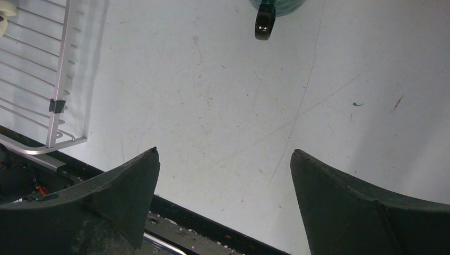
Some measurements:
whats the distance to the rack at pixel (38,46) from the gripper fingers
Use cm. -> Roughly 43.9 centimetres.
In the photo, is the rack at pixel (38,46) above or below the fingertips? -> Above.
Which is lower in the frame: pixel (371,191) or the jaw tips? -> Pixel (371,191).
